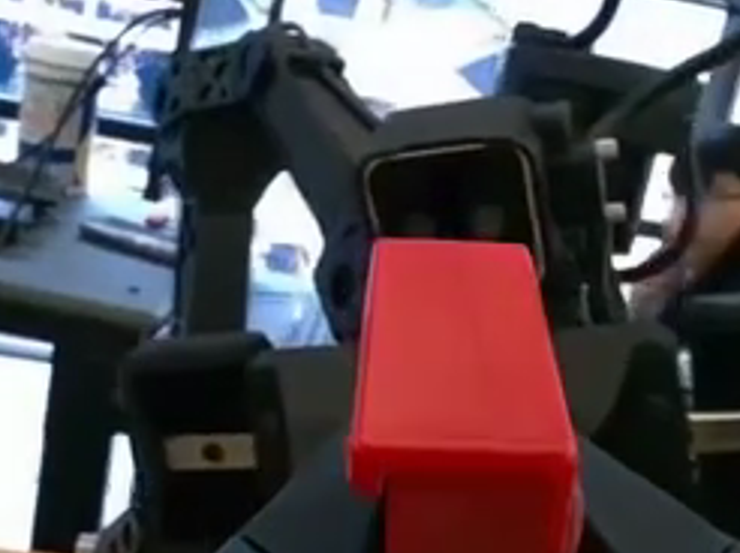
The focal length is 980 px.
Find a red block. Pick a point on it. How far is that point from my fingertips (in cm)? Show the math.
Where the fingertips would meet: pixel (448, 459), depth ≈ 11.0 cm
Red block: pixel (458, 434), depth ≈ 7.8 cm
Forward = object depth − fingertip depth = 7.8 − 11.0 = -3.2 cm
Right of the fingertips ≈ -0.2 cm
Down from the fingertips ≈ -0.7 cm
Total distance = √(forward² + right² + down²) = √((-3.2)² + (-0.2)² + (-0.7)²) = 3.3 cm
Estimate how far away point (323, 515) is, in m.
0.08
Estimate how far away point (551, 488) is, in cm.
7.7
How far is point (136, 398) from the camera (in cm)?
26.3
